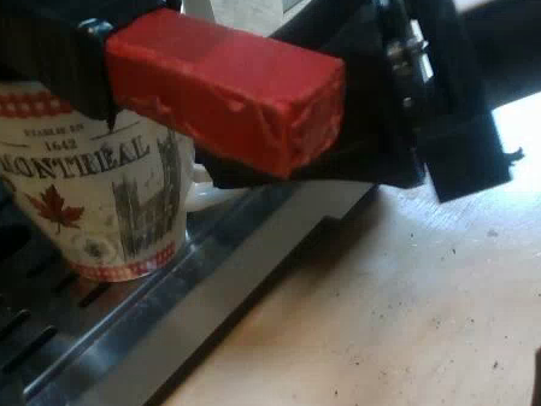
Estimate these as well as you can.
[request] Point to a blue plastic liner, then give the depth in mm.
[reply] I can't tell, because I don't see any blue plastic liner.
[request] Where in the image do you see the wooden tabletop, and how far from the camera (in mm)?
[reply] (376, 351), 320 mm
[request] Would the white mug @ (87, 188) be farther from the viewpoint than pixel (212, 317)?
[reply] No
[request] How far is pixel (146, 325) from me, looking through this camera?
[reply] Maybe 277 mm.
